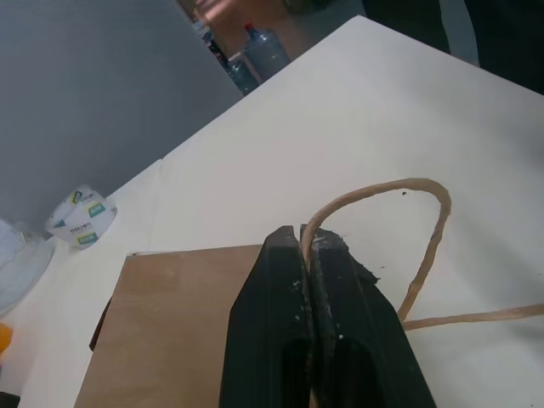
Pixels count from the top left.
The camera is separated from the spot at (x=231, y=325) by 0.065 m.
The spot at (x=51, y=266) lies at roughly 0.562 m from the camera.
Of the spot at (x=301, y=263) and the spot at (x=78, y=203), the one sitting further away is the spot at (x=78, y=203).
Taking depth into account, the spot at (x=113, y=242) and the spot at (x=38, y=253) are 0.186 m apart.
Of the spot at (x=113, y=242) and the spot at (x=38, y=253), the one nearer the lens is the spot at (x=113, y=242).
